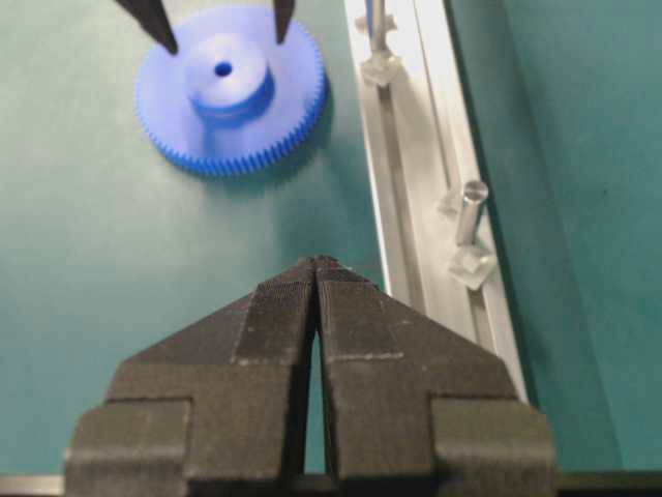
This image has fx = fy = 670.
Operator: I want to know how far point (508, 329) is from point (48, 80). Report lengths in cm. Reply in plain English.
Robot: Straight-line distance, point (508, 329) to point (48, 80): 34.6 centimeters.
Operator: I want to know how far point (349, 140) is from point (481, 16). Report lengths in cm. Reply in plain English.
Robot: Straight-line distance, point (349, 140) to point (481, 16): 12.3 centimeters.
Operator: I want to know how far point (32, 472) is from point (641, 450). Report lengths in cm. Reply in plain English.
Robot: Straight-line distance, point (32, 472) to point (641, 450): 31.6 centimeters.
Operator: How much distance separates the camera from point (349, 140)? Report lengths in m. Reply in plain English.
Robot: Relative to the camera, point (349, 140) sits at a depth of 0.415 meters.
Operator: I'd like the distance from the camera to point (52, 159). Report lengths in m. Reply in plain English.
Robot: The camera sees point (52, 159) at a depth of 0.436 meters.
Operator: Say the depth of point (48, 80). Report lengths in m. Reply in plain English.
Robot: Measured from the camera, point (48, 80) is 0.461 meters away.
